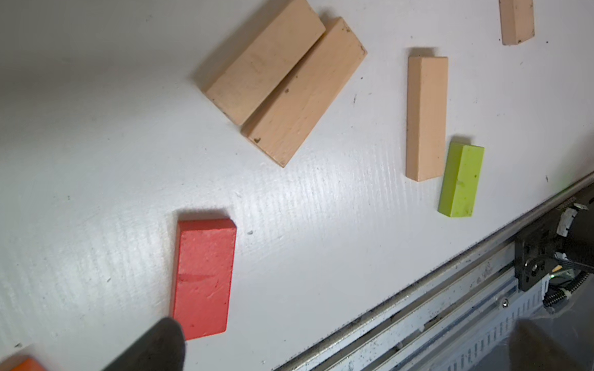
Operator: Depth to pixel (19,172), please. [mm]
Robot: 169 millimeters, roughly.
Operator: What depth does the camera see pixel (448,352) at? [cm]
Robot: About 33.6 centimeters from the camera.
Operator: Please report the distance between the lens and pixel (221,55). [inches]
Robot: About 7.3 inches from the camera.
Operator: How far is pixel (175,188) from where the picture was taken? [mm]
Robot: Roughly 197 millimeters.
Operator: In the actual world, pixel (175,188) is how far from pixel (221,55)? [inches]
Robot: My estimate is 2.8 inches.
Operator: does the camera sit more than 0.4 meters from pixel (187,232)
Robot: No
